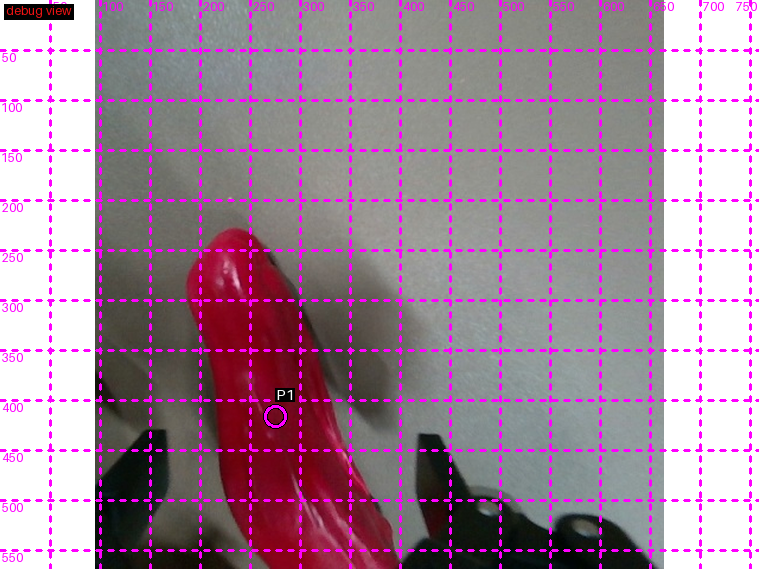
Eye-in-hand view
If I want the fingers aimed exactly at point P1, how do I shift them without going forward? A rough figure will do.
Just 0 inches left and 1 inch up.
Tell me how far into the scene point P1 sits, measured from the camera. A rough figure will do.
The camera is 5 inches from point P1.
